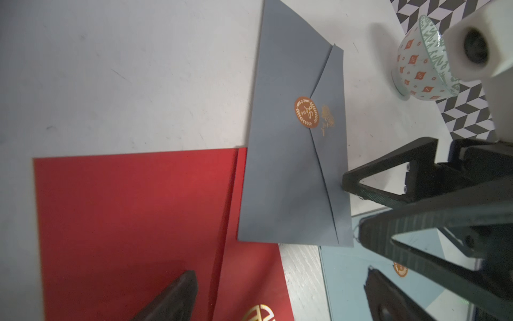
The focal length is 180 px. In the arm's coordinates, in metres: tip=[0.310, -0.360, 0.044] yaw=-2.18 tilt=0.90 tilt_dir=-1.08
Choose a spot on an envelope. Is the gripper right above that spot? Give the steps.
Envelope: pixel (294, 206)
Going straight down, the gripper lands at: (250, 265)
Error right in the image ~ 0.037 m
Error up in the image ~ 0.038 m
Image right, in the arm's axes = (cos(yaw), sin(yaw)) = (cos(-2.18), sin(-2.18)) = (-0.572, -0.820)
Image up, in the arm's axes = (-sin(yaw), cos(yaw)) = (0.820, -0.572)
Move = error right * image right + error up * image up = 0.037 * (-0.572, -0.820) + 0.038 * (0.820, -0.572) = (0.010, -0.052) m
Target = tip + move = (0.310, -0.360) + (0.010, -0.052) = (0.320, -0.412) m
Distance to move = sqrt(0.010**2 + (-0.052)**2) = 0.053 m
Lined up (within 0.02 m)? 0.053 >= 0.02, so no
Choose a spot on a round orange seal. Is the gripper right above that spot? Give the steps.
Round orange seal: pixel (307, 113)
Going straight down, the gripper lands at: (250, 265)
Error right in the image ~ 0.053 m
Error up in the image ~ 0.123 m
Image right, in the arm's axes = (cos(yaw), sin(yaw)) = (cos(-2.18), sin(-2.18)) = (-0.572, -0.820)
Image up, in the arm's axes = (-sin(yaw), cos(yaw)) = (0.820, -0.572)
Move = error right * image right + error up * image up = 0.053 * (-0.572, -0.820) + 0.123 * (0.820, -0.572) = (0.071, -0.114) m
Target = tip + move = (0.310, -0.360) + (0.071, -0.114) = (0.381, -0.474) m
Distance to move = sqrt(0.071**2 + (-0.114)**2) = 0.134 m
Lined up (within 0.02 m)? 0.134 >= 0.02, so no
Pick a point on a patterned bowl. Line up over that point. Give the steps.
Patterned bowl: pixel (423, 78)
Going straight down, the gripper lands at: (250, 265)
Error right in the image ~ 0.231 m
Error up in the image ~ 0.212 m
Image right, in the arm's axes = (cos(yaw), sin(yaw)) = (cos(-2.18), sin(-2.18)) = (-0.572, -0.820)
Image up, in the arm's axes = (-sin(yaw), cos(yaw)) = (0.820, -0.572)
Move = error right * image right + error up * image up = 0.231 * (-0.572, -0.820) + 0.212 * (0.820, -0.572) = (0.042, -0.311) m
Target = tip + move = (0.310, -0.360) + (0.042, -0.311) = (0.352, -0.671) m
Distance to move = sqrt(0.042**2 + (-0.311)**2) = 0.314 m
Lined up before the move (within 0.02 m)? 0.314 >= 0.02, so no
